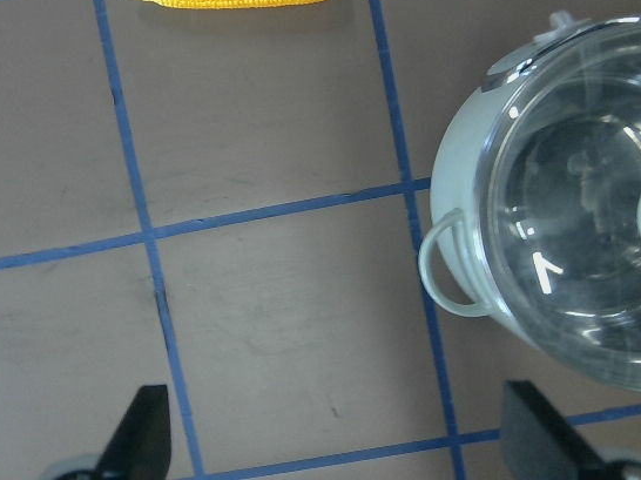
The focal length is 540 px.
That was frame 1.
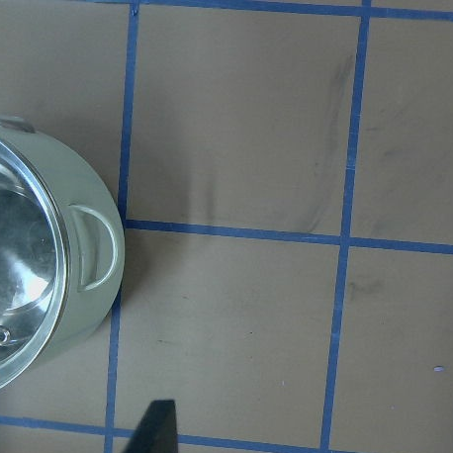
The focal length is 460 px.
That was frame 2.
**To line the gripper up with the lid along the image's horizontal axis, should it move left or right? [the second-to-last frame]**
Right

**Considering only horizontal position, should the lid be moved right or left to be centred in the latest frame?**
Right

